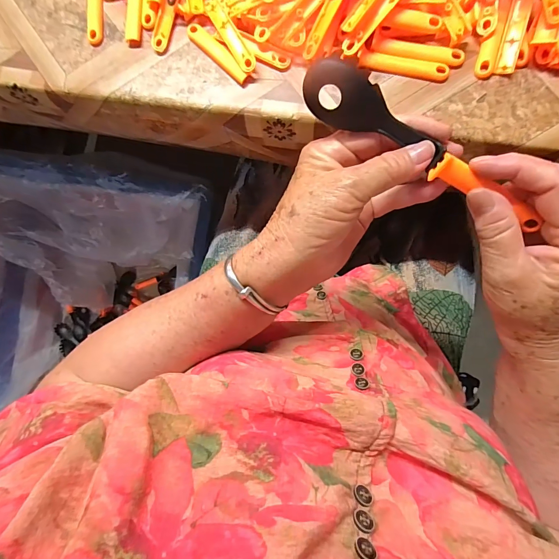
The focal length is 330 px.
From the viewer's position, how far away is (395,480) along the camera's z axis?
19.7 cm

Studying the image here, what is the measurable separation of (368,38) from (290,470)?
12.68 inches

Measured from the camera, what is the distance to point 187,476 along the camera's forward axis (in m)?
0.173

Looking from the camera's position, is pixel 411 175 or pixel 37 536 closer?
pixel 37 536

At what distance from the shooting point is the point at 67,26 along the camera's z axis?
314 mm

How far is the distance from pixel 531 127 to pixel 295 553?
33.2 centimetres

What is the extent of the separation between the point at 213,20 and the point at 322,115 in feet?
0.560

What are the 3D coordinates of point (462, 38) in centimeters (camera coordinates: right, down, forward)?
(14.9, -19.6, 26.6)

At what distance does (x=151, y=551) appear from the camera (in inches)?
5.65

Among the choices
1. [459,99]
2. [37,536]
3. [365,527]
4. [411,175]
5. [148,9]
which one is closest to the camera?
[37,536]

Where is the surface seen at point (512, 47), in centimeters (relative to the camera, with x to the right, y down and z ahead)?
(18.7, -18.6, 26.3)

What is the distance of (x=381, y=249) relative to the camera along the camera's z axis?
1.495 ft

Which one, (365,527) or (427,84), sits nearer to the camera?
(365,527)

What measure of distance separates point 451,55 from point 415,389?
0.910ft

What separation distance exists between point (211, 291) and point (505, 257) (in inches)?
7.31

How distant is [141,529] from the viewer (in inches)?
5.83

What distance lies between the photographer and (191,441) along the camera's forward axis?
0.188 metres

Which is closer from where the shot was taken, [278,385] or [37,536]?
[37,536]

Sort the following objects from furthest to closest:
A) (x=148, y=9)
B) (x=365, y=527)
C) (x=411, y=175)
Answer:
(x=148, y=9) > (x=411, y=175) > (x=365, y=527)

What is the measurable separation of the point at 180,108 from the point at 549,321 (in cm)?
32.8

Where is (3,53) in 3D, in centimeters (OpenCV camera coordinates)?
(-26.6, -21.8, 31.5)

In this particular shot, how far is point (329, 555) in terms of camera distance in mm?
154

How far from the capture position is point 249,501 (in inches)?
6.57
